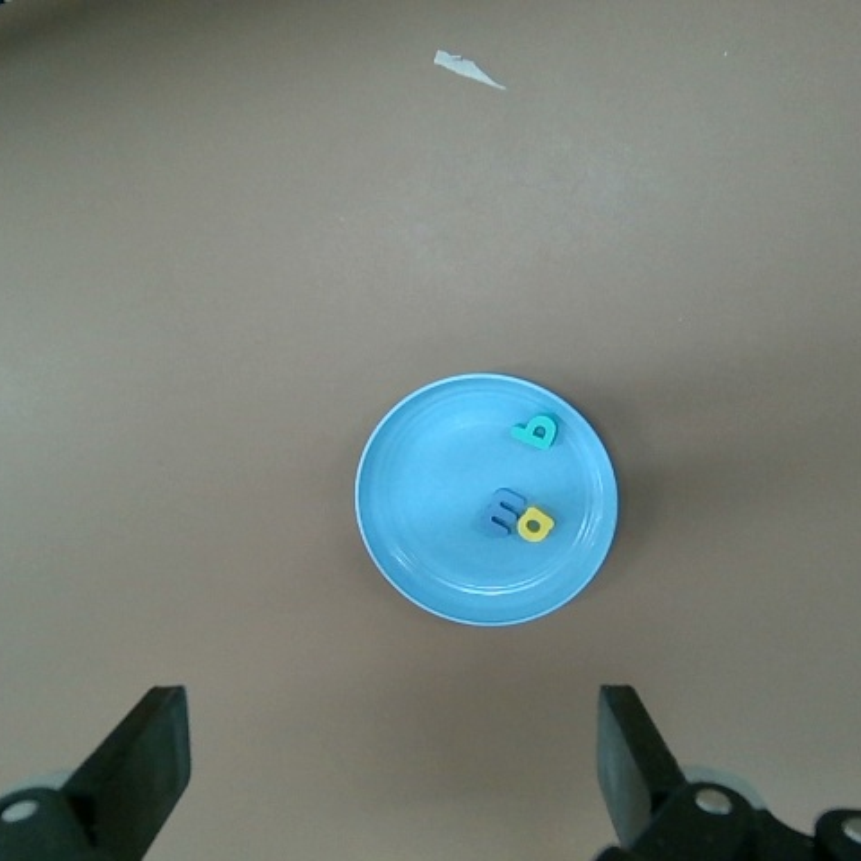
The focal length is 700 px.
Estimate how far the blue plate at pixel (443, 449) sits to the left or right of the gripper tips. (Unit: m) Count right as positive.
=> +0.013
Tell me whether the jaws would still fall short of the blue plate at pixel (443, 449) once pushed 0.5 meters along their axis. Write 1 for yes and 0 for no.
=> 0
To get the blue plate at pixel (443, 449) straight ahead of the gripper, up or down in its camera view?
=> up
